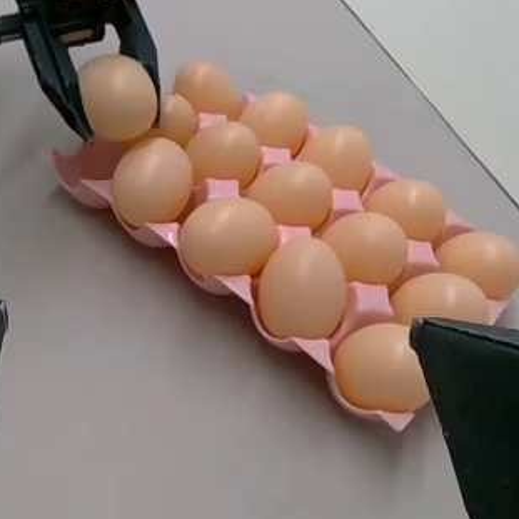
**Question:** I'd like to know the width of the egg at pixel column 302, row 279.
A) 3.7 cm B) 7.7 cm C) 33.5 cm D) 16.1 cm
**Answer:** A

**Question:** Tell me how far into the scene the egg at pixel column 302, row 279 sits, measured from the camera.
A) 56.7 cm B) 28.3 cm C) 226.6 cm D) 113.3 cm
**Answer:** B

